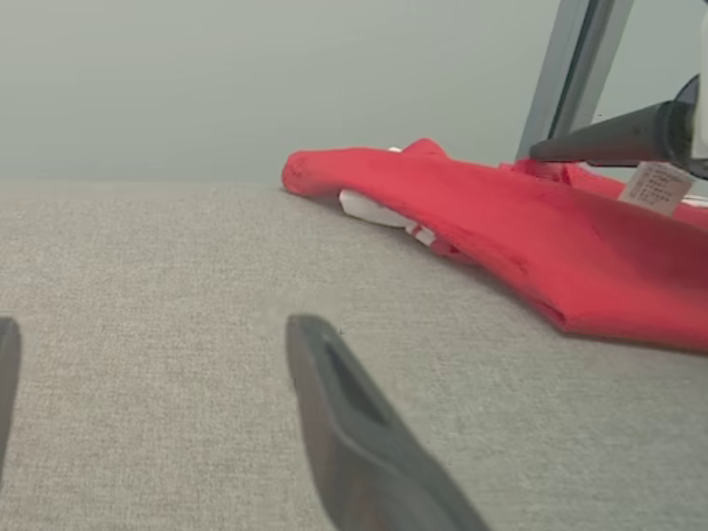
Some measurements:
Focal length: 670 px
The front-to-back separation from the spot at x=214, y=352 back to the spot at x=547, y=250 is 2.5 inches.
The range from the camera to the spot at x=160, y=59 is 25.1 inches.
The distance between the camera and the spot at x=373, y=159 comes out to 16.2 inches.
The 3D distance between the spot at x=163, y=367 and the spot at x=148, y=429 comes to 1.3 inches.
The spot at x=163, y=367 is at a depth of 10.2 inches.
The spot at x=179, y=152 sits 27.2 inches from the camera.
